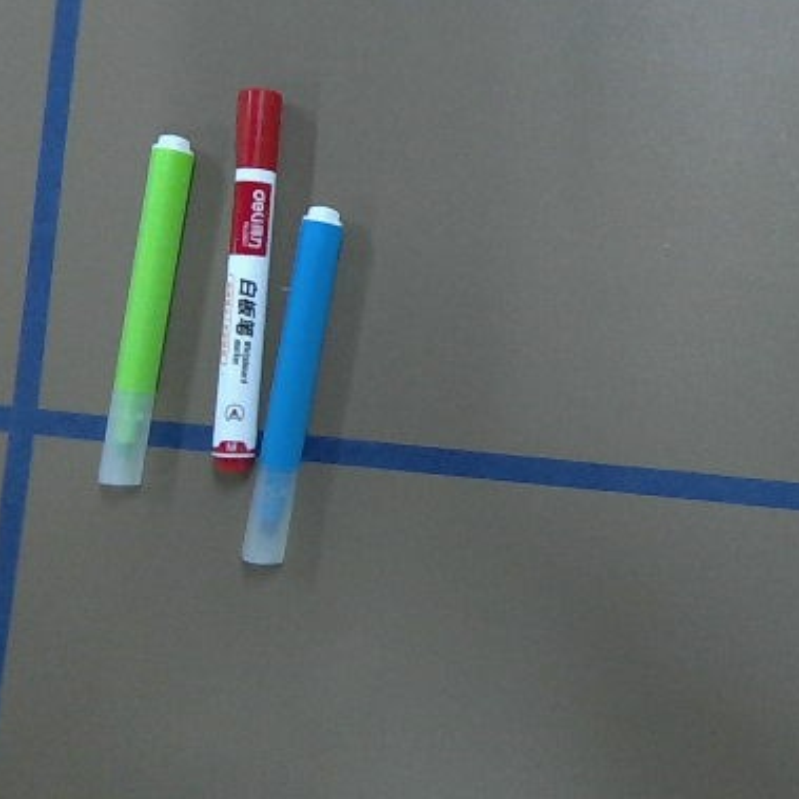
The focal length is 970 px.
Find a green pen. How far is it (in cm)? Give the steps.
Position in the image: (171, 154)
Endpoints: (118, 485), (176, 135)
Size in pixels = sqrt((176 - 118)^2 + (485 - 135)^2) = 355 px
Actual size: about 13.4 cm
Depth = focal length * actual size / size in pixels = 970 * 13.4 / 355 = 36.6 cm
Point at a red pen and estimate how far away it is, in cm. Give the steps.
Position in the image: (260, 104)
Endpoints: (232, 470), (260, 90)
Size in pixels = sqrt((260 - 232)^2 + (470 - 90)^2) = 381 px
Actual size: about 14.2 cm
Depth = focal length * actual size / size in pixels = 970 * 14.2 / 381 = 36.2 cm
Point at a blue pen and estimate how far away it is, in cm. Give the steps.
Position in the image: (321, 228)
Endpoints: (262, 563), (326, 206)
Size in pixels = sqrt((326 - 262)^2 + (563 - 206)^2) = 363 px
Actual size: about 13.5 cm
Depth = focal length * actual size / size in pixels = 970 * 13.5 / 363 = 36.1 cm
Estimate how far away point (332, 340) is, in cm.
37.0
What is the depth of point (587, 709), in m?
0.355
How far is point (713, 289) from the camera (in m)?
0.364
